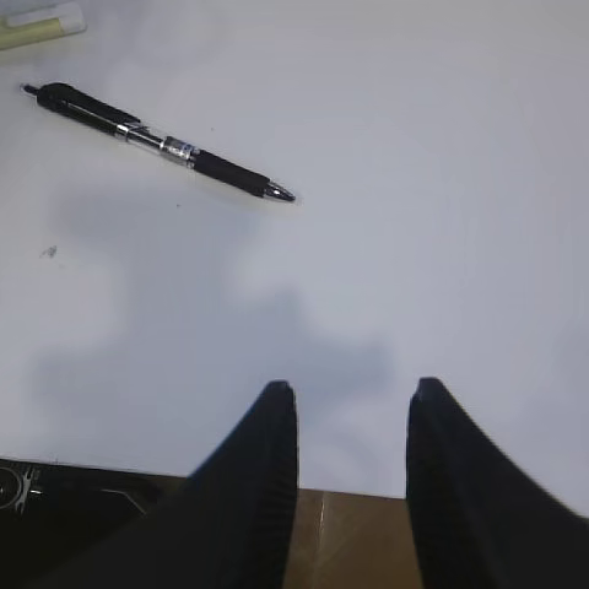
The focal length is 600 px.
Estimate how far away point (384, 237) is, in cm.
32.7
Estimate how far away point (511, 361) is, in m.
0.32
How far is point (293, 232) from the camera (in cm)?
31.9
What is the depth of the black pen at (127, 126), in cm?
30.2
